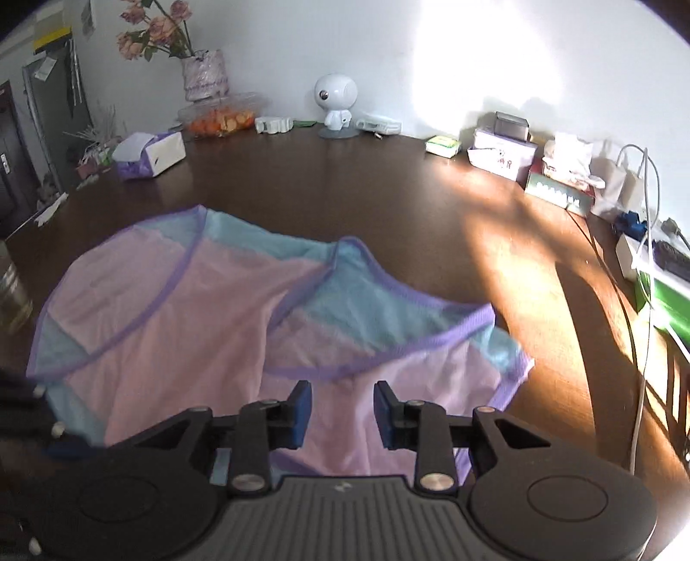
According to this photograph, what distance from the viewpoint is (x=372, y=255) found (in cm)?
29.8

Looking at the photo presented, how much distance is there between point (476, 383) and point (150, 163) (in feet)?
2.068

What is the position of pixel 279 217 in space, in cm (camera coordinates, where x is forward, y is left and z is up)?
(35.4, 7.4, 11.1)

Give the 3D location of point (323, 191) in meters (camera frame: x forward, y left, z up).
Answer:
(0.392, 0.026, 0.157)

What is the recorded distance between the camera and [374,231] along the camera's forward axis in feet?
1.065

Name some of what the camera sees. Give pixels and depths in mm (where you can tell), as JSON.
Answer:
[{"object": "fruit bowl", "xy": [220, 119], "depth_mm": 643}, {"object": "tissue box", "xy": [149, 156], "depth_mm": 471}, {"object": "white round-headed robot toy", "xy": [335, 104], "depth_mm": 506}, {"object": "metal can", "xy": [13, 294]}, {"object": "flower vase", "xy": [205, 76], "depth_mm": 654}]

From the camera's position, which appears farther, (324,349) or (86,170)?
(86,170)

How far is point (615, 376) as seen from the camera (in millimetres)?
189

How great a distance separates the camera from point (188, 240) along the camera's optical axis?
1.073 ft

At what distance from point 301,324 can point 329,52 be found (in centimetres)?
63.2

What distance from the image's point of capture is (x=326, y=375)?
8.32 inches

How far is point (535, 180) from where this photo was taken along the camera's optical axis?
14.62 inches

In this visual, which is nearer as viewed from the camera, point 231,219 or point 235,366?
point 235,366

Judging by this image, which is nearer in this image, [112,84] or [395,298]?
[395,298]

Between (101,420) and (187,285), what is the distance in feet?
0.485

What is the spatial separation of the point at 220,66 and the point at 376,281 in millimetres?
878

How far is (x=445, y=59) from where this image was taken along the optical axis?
1.344 feet

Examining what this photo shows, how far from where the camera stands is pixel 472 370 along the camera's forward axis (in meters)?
0.198
